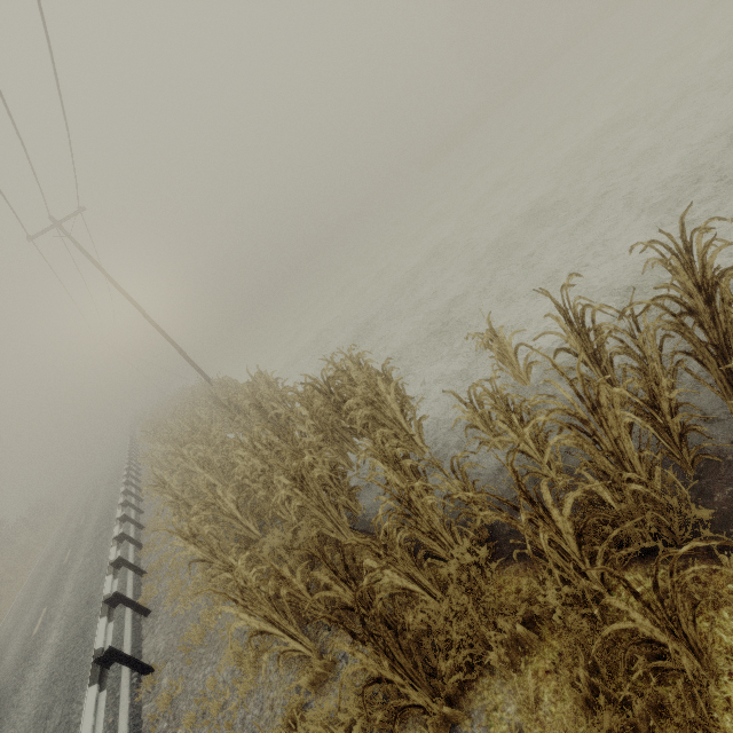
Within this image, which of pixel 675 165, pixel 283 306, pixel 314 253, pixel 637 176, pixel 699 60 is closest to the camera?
pixel 675 165

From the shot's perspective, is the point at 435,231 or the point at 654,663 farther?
the point at 435,231

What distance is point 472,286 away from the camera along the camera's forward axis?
10711 millimetres

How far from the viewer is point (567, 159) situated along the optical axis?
1397cm

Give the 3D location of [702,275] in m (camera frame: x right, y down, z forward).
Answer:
(2.74, -0.74, 2.98)

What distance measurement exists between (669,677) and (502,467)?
277 cm

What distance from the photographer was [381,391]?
592cm

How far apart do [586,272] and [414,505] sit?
631cm

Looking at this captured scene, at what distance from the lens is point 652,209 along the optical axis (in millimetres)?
7555

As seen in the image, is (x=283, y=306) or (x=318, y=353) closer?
(x=318, y=353)

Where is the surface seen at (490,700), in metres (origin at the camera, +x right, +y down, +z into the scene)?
(1.06, 2.86, 3.13)

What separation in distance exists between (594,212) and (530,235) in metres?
1.83

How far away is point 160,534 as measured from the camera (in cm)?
1171

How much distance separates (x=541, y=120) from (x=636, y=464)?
29.8 meters

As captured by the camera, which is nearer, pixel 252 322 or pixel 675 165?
pixel 675 165

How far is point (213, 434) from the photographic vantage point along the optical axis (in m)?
10.9

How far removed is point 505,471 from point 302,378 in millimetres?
11258

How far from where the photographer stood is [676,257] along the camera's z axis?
4012 millimetres

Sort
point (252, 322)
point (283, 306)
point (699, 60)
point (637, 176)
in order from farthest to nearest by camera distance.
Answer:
point (252, 322) > point (283, 306) > point (699, 60) > point (637, 176)

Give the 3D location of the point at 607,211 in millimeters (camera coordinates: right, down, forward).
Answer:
(5751, -3702, 8742)
